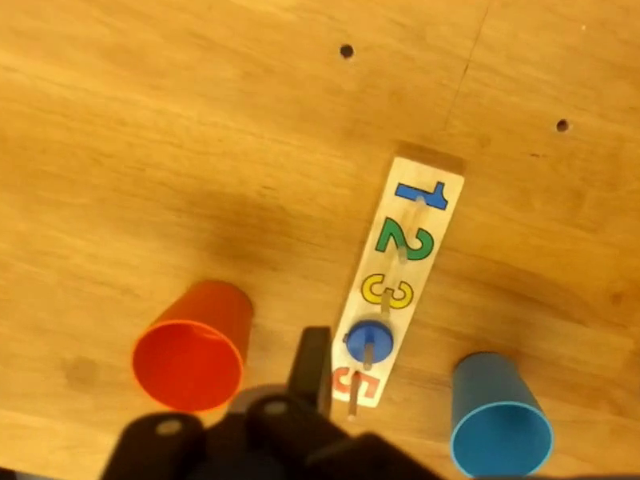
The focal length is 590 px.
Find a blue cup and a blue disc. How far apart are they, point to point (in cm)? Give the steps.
Blue cup: pixel (501, 430), depth ~ 48.7 cm
Blue disc: pixel (370, 330), depth ~ 46.8 cm
Offset across the image ~ 13.8 cm
Depth offset = 48.7 - 46.8 = 1.9 cm
Distance = sqrt(offset across the image**2 + depth offset**2) = sqrt(13.8**2 + 1.9**2) = 13.9 cm
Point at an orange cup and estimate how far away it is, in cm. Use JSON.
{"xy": [192, 345], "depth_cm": 47.7}
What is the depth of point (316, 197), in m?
0.441
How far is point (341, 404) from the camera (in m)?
0.520
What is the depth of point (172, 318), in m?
0.399
